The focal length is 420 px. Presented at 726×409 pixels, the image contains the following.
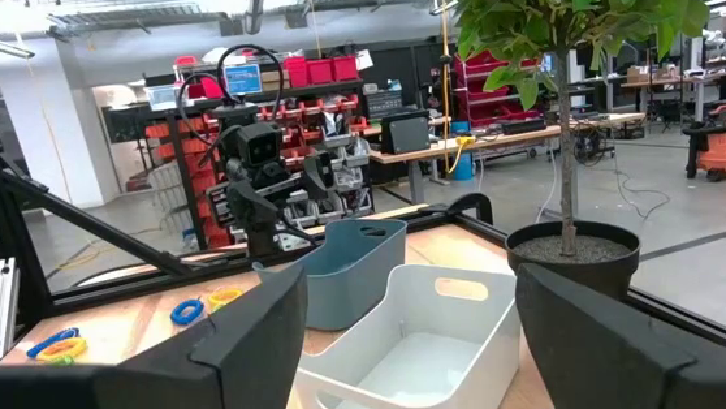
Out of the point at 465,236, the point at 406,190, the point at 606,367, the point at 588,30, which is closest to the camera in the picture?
the point at 606,367

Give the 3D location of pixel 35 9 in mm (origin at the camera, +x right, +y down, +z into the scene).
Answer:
(-3203, -1903, 4120)

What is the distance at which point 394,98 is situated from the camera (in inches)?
181.50

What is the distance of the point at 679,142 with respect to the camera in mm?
5001

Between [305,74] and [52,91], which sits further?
[52,91]

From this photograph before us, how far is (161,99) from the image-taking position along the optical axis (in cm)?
269.9

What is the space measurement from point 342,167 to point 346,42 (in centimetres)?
328.5

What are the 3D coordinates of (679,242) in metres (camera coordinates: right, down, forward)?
(1.874, 0.227, 2.421)

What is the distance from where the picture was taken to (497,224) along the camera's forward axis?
3.10 metres

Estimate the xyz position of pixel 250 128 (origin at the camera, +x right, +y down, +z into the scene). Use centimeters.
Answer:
(-15.4, -10.4, 57.8)

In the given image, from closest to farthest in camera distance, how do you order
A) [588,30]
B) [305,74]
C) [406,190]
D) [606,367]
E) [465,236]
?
[606,367], [588,30], [465,236], [305,74], [406,190]

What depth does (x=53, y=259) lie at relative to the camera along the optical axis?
3690mm

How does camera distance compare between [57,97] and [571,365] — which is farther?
[57,97]

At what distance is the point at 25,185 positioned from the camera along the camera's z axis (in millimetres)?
620

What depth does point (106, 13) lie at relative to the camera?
4.38m

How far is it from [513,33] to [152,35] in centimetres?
537.5

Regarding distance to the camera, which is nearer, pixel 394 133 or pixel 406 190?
pixel 394 133

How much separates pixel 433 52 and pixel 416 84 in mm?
414

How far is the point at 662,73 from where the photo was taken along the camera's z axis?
16.468 ft

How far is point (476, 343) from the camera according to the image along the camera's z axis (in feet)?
1.36

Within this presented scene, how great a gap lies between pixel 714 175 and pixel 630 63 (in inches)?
91.73

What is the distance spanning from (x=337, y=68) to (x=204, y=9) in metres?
2.95

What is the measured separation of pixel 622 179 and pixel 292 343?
4.57 m
